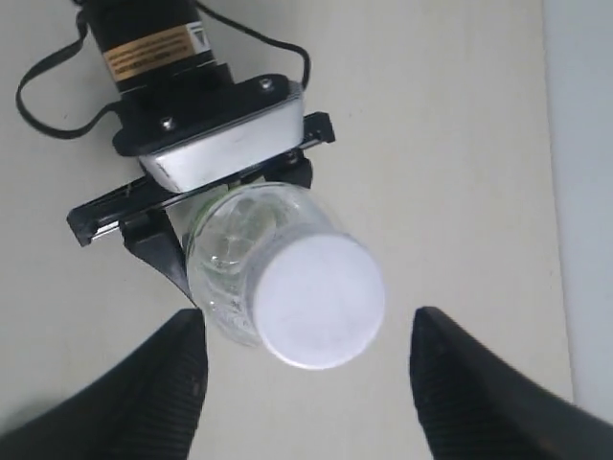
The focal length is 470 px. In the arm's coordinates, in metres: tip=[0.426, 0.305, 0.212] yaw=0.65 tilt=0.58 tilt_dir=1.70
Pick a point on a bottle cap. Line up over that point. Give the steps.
Bottle cap: pixel (316, 301)
Where the gripper would land: (301, 341)
Offset right in the image ≈ 0.003 m
Offset up in the image ≈ 0.011 m
Image right, in the arm's axes = (cos(yaw), sin(yaw)) = (cos(0.65), sin(0.65)) = (0.796, 0.605)
Image up, in the arm's axes = (-sin(yaw), cos(yaw)) = (-0.605, 0.796)
Move = offset right · image right + offset up · image up = 0.003 · (0.796, 0.605) + 0.011 · (-0.605, 0.796) = (-0.004, 0.011) m
Goal = tip + move = (0.426, 0.305) + (-0.004, 0.011) = (0.422, 0.316) m
Distance to move = √((-0.004)² + 0.011²) = 0.012 m
Lined up before the move (within 0.02 m)? 0.012 < 0.02, so yes
